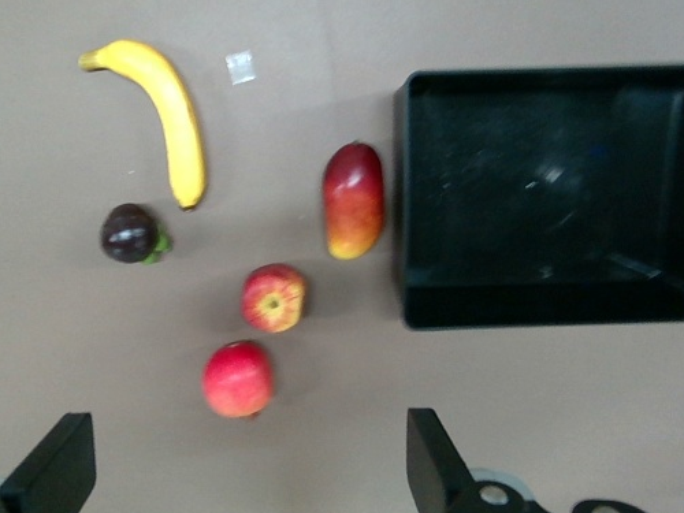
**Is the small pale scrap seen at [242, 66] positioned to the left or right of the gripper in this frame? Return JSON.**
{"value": "left"}

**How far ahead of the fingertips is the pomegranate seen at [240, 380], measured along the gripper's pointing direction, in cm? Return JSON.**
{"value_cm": 38.5}

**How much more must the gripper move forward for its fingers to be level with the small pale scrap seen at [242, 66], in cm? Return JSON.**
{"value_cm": 40.6}

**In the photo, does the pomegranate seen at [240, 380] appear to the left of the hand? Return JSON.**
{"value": true}

